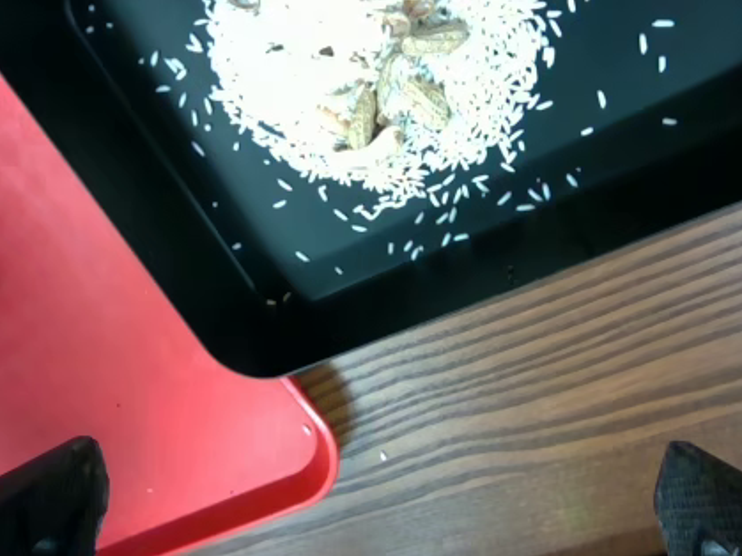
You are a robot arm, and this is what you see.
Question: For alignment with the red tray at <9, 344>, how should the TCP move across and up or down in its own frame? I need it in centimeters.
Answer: Left 20.6 cm, then down 10.3 cm.

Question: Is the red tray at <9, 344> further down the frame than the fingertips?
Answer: No.

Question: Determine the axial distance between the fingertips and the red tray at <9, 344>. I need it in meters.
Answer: 0.193 m.

